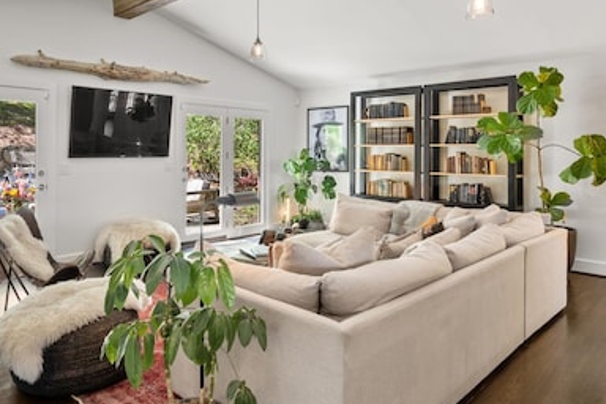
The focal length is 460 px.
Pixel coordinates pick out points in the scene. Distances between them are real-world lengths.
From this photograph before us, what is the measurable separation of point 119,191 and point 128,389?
10.9 ft

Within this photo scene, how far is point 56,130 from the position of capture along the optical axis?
15.5 feet

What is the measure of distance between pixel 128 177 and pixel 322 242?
8.29ft

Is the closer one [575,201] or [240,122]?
[575,201]

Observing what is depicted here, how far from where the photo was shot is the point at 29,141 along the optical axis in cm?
454

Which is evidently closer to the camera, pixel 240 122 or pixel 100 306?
pixel 100 306

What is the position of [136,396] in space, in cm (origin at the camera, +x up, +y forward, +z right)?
(-105, 252, -92)

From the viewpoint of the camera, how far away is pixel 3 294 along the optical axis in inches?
156

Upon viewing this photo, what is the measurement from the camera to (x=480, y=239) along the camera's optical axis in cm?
320

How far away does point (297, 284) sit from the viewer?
2.10m

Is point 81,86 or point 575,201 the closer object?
point 81,86

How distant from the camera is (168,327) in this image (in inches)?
68.9

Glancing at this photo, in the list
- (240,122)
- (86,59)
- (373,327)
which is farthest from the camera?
(240,122)

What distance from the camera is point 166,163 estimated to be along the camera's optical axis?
5937 millimetres

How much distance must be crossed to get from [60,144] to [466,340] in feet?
14.2

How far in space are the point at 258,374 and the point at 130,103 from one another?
4257 mm

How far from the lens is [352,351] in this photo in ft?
5.96

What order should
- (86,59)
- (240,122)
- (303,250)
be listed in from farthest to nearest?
1. (240,122)
2. (86,59)
3. (303,250)

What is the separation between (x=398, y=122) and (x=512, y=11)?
2.30 meters

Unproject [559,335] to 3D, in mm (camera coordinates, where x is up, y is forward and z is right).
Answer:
(-942, 3853, 1815)

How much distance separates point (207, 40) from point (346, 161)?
2.85 meters

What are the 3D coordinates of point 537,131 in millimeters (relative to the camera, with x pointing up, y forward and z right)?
(761, 5240, 2379)

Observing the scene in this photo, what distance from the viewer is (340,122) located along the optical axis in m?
7.45
